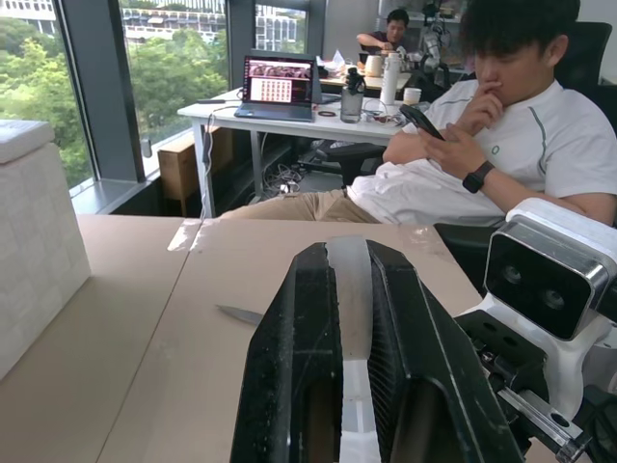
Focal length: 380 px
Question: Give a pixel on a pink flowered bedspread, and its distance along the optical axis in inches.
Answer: I don't see the pink flowered bedspread anywhere in the frame.

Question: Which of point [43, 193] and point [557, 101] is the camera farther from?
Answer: It would be point [557, 101].

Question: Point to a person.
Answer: [482, 145]

